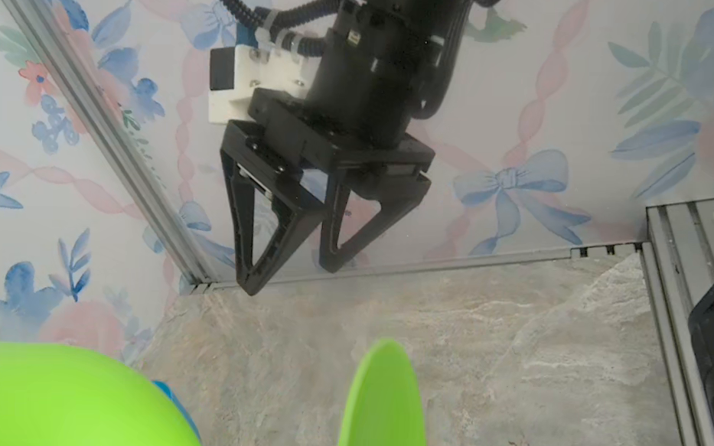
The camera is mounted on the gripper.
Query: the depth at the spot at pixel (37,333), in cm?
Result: About 68.4 centimeters.
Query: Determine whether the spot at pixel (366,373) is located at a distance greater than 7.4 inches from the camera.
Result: no
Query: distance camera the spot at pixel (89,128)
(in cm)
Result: 78.9 centimeters, roughly.
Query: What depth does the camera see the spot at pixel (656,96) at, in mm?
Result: Around 572 millimeters.
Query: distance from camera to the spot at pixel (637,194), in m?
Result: 0.646 meters from the camera.
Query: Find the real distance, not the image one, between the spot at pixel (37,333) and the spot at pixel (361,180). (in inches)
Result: That's roughly 24.6 inches.
